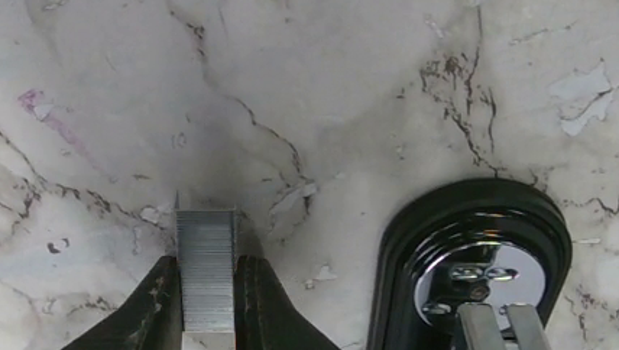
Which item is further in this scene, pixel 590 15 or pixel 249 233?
pixel 249 233

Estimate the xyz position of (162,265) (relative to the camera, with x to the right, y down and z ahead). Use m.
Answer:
(-0.032, 0.019, 0.132)

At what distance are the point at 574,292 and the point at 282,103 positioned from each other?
0.089m

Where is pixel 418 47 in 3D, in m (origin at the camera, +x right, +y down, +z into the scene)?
(0.020, -0.024, 0.122)

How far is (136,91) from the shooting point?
0.404ft

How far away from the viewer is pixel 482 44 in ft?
0.401

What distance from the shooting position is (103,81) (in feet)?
0.398

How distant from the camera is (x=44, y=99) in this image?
123 millimetres

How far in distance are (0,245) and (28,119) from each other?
3.6cm

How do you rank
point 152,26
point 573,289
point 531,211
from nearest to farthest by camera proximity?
point 152,26
point 531,211
point 573,289

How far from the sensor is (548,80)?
0.127m

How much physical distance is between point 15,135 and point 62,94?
15 millimetres

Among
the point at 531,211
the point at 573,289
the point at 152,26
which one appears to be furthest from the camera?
the point at 573,289

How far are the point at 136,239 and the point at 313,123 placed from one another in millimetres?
50

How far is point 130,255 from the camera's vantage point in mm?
145

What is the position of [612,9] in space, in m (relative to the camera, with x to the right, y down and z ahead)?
(0.055, -0.030, 0.120)

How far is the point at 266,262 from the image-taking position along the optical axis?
135mm

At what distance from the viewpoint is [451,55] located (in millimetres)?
123

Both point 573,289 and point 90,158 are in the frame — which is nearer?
point 90,158

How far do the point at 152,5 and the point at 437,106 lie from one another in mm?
59

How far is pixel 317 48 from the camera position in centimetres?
12.1

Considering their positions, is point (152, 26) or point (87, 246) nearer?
point (152, 26)

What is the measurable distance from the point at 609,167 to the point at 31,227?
0.129 metres
